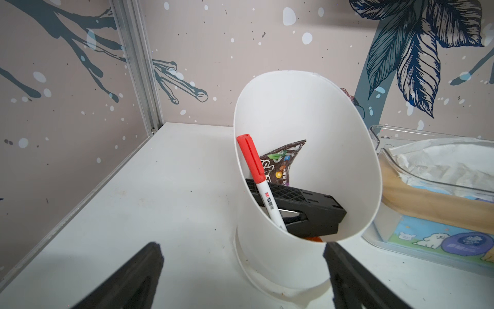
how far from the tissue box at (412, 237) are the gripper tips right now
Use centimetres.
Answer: The tissue box at (412, 237) is 22.5cm away.
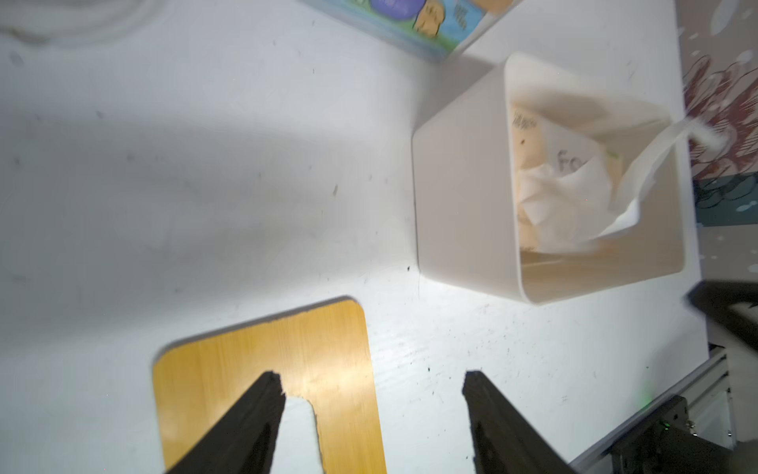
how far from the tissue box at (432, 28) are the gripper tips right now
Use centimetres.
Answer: The tissue box at (432, 28) is 23.1cm away.
